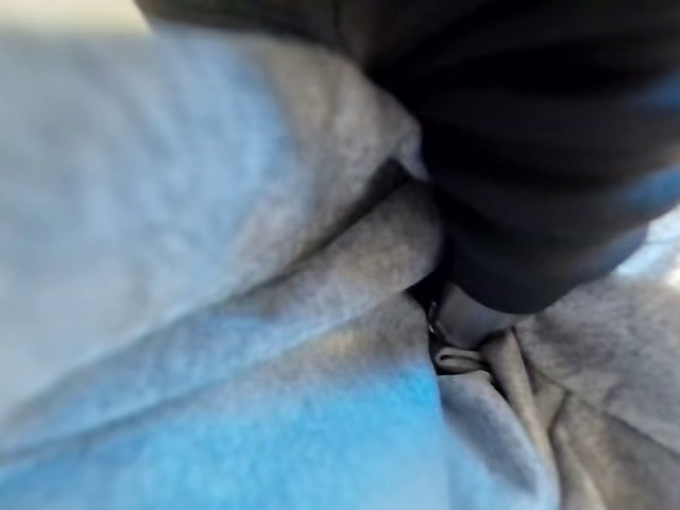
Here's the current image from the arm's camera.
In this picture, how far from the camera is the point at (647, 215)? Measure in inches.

approx. 2.5 inches

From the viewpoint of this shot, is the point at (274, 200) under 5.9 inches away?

yes

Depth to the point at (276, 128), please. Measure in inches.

approx. 2.4 inches

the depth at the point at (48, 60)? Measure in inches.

approx. 1.9 inches

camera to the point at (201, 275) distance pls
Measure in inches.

approx. 2.5 inches

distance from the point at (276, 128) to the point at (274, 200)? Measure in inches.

approx. 0.5 inches

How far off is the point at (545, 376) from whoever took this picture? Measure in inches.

approx. 3.3 inches

